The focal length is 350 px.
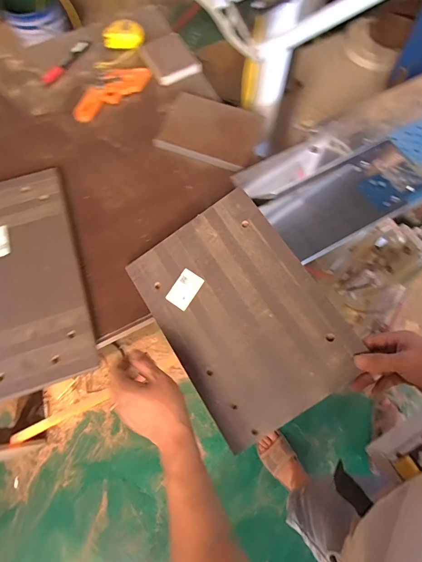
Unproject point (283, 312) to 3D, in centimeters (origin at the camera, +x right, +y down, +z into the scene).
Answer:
(10.9, 4.8, 53.2)

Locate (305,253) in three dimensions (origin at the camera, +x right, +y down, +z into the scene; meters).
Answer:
(0.177, -0.051, 0.659)

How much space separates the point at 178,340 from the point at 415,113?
651 mm

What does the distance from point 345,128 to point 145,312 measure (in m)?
0.524

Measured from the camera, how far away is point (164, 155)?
70.9 cm

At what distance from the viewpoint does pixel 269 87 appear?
29.46 inches

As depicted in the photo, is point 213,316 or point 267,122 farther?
point 267,122

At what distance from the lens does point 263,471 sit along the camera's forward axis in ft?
4.126

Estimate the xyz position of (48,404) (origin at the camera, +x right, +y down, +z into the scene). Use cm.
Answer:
(-61.8, 47.1, 134.1)

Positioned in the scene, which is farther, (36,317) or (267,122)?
(267,122)

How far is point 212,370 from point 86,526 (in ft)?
3.502

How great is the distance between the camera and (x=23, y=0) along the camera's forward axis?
2.020 m

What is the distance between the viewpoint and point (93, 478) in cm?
123.0

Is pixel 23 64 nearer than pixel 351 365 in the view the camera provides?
No

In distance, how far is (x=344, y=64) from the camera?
3.861ft

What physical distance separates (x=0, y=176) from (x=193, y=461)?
2.144 feet

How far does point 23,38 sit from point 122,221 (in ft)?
5.837

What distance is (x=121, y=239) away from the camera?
0.637m

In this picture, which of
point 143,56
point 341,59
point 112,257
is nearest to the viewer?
point 112,257

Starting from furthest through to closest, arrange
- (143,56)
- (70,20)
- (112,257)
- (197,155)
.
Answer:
(70,20)
(143,56)
(197,155)
(112,257)

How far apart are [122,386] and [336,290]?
702 millimetres

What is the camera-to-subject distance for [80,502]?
1.248m

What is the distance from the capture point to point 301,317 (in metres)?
0.525
